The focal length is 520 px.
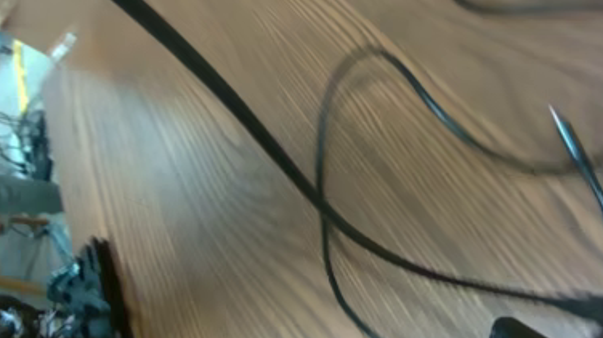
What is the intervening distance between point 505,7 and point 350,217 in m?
0.19

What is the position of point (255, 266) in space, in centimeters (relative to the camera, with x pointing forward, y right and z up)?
(44.4, -4.0, -8.3)

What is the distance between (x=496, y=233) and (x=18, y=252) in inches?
85.51

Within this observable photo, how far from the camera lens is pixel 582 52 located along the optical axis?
344 millimetres

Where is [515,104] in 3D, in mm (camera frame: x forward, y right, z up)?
(358, 144, 44)

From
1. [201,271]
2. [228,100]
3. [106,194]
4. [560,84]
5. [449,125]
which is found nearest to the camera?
[560,84]

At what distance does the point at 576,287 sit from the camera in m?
0.30

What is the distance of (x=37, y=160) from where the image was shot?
8.270 feet

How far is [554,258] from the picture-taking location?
0.31 meters

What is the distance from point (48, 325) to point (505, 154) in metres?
0.38

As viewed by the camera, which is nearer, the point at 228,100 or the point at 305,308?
the point at 305,308

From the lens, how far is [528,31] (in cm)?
37.0

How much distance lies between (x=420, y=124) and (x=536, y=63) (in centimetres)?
8.8

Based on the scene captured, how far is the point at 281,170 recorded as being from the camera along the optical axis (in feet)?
1.52

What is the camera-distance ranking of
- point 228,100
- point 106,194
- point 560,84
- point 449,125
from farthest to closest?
point 106,194
point 228,100
point 449,125
point 560,84

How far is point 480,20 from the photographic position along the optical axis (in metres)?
0.40

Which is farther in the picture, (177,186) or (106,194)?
(106,194)

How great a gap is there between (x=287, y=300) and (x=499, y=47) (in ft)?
0.81

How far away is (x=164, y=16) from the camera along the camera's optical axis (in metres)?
0.68

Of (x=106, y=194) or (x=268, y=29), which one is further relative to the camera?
(x=106, y=194)

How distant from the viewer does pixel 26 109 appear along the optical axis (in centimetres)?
281.8

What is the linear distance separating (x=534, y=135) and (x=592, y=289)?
0.329 feet

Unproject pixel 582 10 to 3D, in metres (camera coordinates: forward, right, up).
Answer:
(0.353, 0.187, 0.106)
